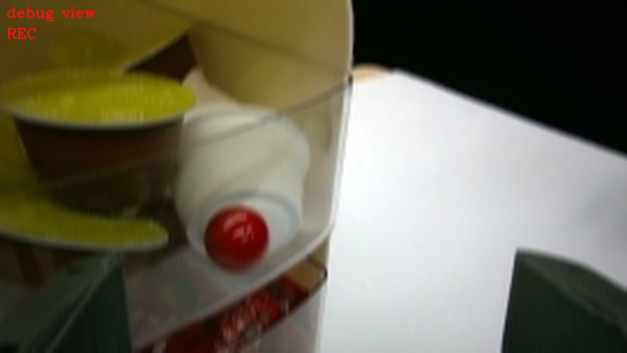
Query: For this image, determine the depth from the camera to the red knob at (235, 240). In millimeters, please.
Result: 127 mm
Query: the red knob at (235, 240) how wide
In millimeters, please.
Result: 17 mm
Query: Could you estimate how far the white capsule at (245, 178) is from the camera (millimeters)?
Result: 146 mm
